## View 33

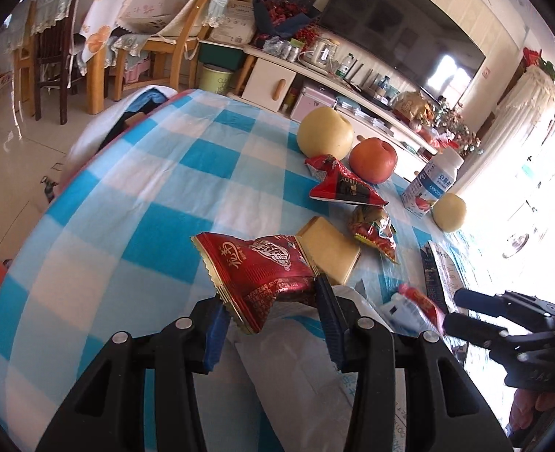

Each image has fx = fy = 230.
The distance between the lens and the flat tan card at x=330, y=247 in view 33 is 19.8 cm.
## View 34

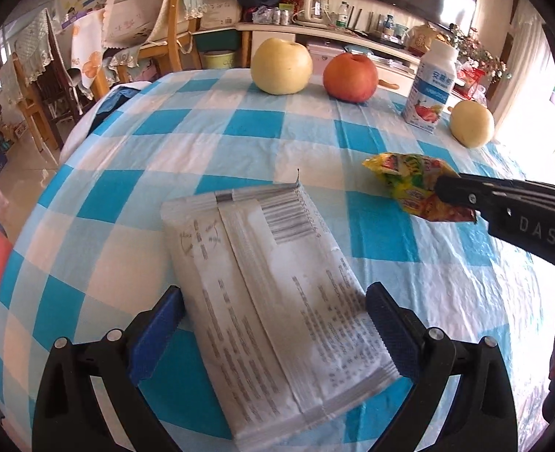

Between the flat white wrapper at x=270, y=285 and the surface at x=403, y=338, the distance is 6.6 cm.
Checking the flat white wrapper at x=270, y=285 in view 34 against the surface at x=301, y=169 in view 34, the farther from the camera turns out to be the surface at x=301, y=169 in view 34.
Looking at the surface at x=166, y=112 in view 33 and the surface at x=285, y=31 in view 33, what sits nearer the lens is the surface at x=166, y=112 in view 33.
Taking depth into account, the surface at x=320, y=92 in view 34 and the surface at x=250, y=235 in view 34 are 25.7 cm apart.
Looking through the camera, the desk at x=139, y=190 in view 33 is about 16.3 cm away.
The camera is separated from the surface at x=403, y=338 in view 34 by 6.9 cm.
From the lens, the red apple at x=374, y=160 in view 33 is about 30.4 cm away.
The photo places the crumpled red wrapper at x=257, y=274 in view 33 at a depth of 9.9 cm.
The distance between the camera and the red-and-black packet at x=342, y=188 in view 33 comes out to 21.6 cm.
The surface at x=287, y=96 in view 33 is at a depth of 122.5 cm.
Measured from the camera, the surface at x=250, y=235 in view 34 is 12.0 cm away.
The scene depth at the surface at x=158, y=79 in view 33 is 125.6 cm.
